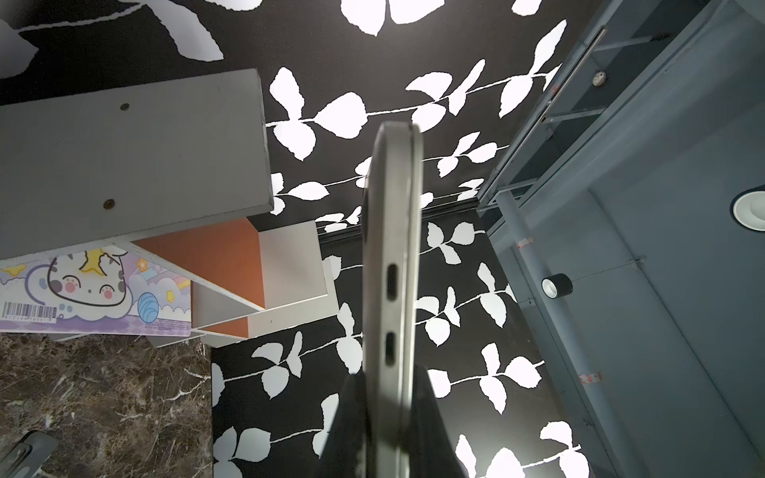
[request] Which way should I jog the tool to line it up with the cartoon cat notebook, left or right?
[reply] Left.
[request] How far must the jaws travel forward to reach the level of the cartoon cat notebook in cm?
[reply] 18.1cm.
